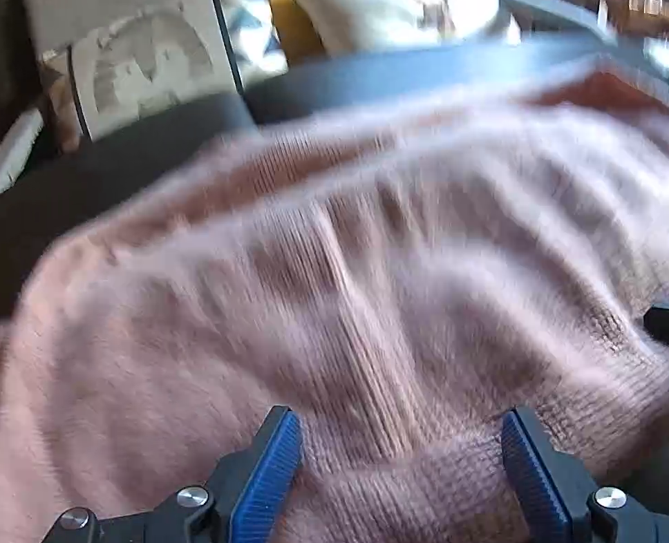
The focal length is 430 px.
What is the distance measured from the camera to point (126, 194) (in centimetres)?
31.8

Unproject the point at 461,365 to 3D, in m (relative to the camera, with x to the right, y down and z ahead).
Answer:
(0.041, 0.030, 0.130)

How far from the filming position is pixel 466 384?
12.6cm

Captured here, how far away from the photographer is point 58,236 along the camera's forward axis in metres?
0.298

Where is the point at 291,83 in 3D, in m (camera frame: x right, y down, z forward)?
(-0.052, -0.204, 0.428)

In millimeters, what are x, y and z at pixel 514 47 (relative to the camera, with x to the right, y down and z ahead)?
(228, -307, 473)

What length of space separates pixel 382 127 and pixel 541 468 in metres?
0.210

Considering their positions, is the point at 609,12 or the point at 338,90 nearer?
the point at 338,90

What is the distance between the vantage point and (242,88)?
0.442 m

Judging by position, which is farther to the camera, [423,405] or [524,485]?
[423,405]

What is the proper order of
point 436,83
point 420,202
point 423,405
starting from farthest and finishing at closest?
point 436,83
point 420,202
point 423,405

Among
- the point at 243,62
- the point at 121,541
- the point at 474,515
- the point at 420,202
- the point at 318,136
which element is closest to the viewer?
the point at 121,541

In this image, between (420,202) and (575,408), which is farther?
(420,202)

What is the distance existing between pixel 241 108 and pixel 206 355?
315 mm

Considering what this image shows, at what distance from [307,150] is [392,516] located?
19.6cm

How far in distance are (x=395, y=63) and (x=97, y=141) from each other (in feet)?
1.137

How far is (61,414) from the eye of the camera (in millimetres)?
148

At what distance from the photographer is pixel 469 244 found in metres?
0.166

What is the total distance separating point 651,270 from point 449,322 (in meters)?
0.106

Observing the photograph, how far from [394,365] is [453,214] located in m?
0.077

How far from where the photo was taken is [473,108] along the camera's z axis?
0.870 feet

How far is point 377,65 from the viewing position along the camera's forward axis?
0.435 m

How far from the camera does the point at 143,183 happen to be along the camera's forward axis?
32.6 centimetres
